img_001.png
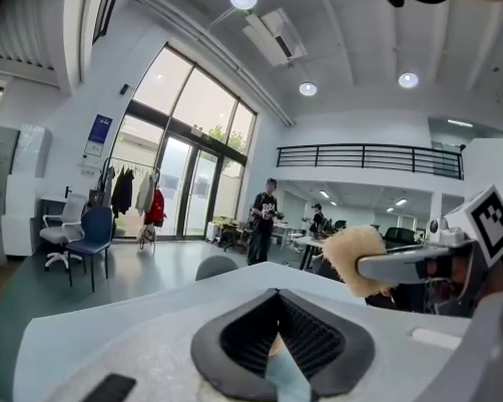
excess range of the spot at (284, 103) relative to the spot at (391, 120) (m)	2.1
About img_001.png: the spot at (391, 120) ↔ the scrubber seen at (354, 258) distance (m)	5.6
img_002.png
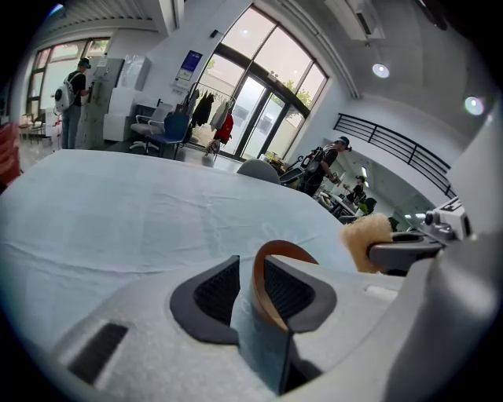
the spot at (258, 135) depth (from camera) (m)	3.5
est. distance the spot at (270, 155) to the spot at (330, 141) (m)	2.6
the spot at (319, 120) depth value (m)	3.5
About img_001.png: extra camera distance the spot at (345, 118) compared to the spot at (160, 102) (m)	1.4
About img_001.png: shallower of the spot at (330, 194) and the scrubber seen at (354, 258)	scrubber seen at (354, 258)
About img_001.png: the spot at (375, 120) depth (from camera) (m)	3.5
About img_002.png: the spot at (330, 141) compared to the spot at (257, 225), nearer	spot at (257, 225)
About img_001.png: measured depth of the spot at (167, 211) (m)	3.3
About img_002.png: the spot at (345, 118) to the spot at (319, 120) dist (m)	1.3
